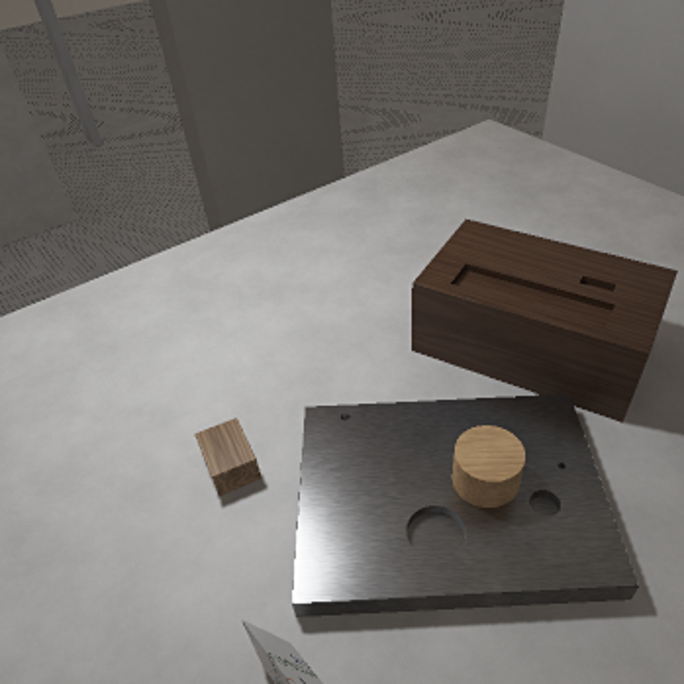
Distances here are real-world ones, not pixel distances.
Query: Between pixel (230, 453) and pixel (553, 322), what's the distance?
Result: 26.6 cm
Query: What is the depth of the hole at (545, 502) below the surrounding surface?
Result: 0.9 cm
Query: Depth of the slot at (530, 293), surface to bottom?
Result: 0.7 cm
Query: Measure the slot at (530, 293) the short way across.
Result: 3.3 cm
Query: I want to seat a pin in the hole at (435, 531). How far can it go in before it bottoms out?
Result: 0.8 cm
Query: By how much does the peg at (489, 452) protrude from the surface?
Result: 3.1 cm
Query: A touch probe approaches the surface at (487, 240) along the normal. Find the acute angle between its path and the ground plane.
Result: 90 degrees
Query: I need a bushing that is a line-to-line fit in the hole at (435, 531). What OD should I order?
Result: 4.0 cm
